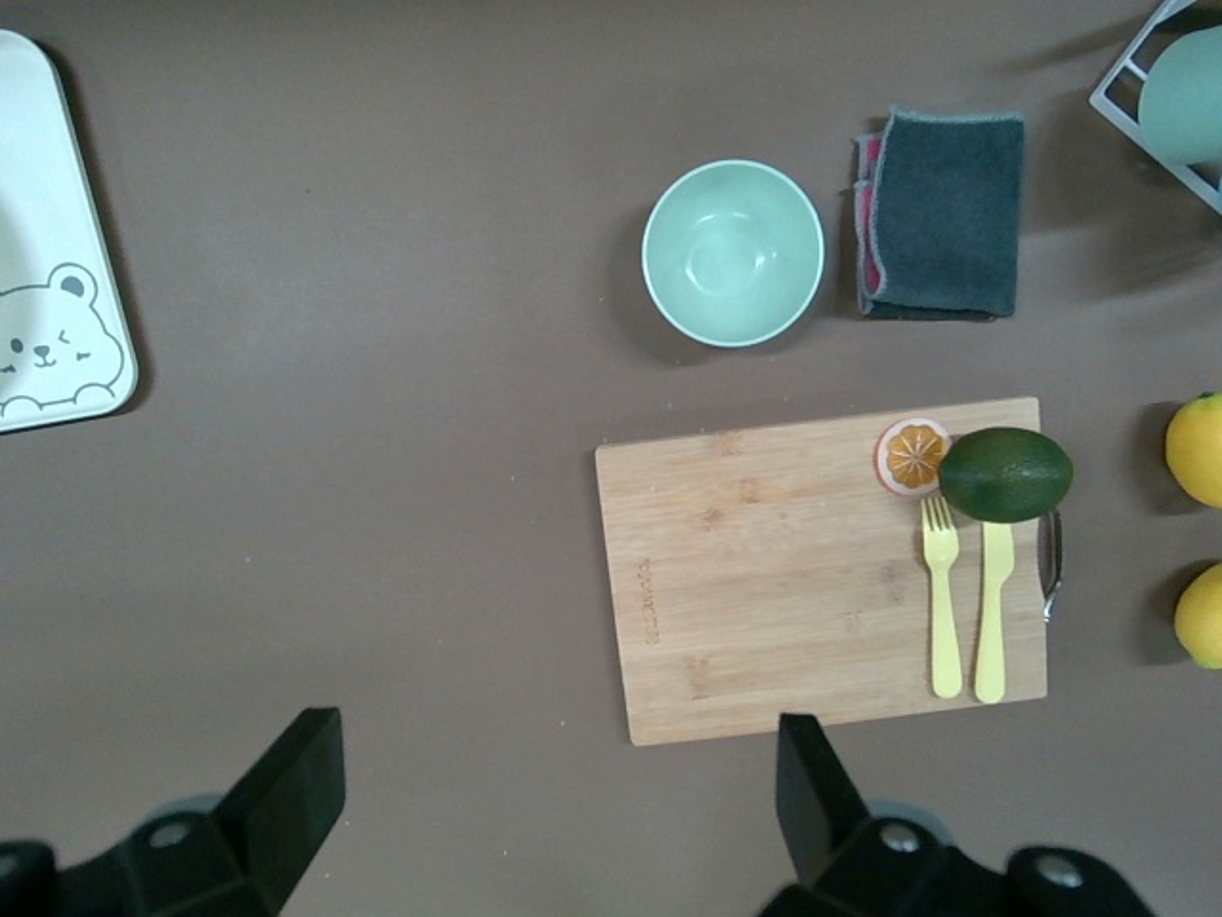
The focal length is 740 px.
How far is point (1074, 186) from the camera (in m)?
0.525
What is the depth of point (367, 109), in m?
0.520
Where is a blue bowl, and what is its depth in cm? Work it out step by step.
Location: (732, 249)
Endpoints: (668, 319), (799, 188)
Size in pixels = sqrt((799 - 668)**2 + (319 - 188)**2) = 185 px
Real size ~ 11.8 cm
Distance = focal length * real size / size in pixels = 740 * 11.8 / 185 = 47.2 cm
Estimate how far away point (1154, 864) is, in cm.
60.4
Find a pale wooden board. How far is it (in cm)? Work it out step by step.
Location: (770, 577)
Endpoints: (815, 422), (850, 720)
Size in pixels = sqrt((850 - 815)**2 + (720 - 422)**2) = 300 px
Real size ~ 23.5 cm
Distance = focal length * real size / size in pixels = 740 * 23.5 / 300 = 58.0 cm
